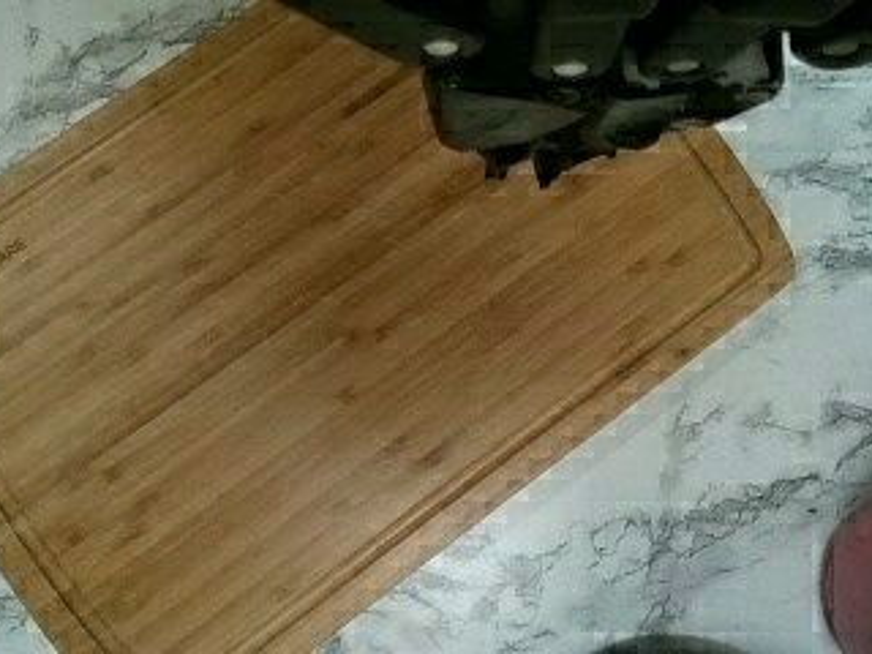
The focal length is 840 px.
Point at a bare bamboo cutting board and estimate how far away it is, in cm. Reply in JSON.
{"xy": [333, 396], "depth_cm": 41.9}
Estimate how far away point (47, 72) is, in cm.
48.5
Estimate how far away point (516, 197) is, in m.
0.438
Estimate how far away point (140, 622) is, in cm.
40.3
